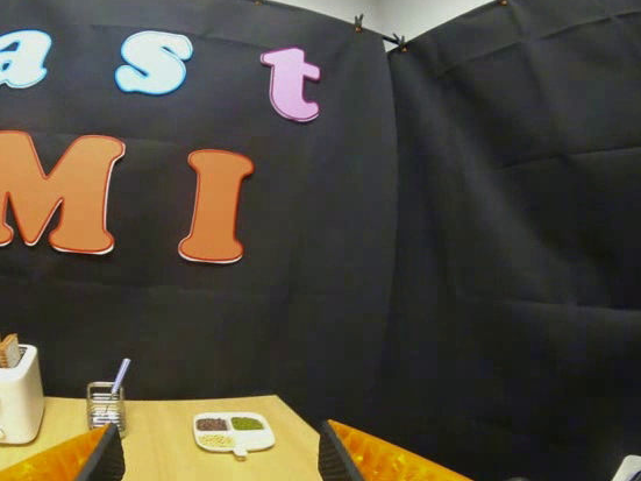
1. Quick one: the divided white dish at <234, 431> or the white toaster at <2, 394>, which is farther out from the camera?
The divided white dish
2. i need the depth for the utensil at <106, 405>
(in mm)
587 millimeters
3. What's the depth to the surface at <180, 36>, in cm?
89.1 centimeters
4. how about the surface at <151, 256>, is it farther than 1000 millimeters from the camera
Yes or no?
No
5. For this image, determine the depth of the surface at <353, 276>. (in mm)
1049 millimeters
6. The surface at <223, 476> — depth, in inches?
20.0 inches
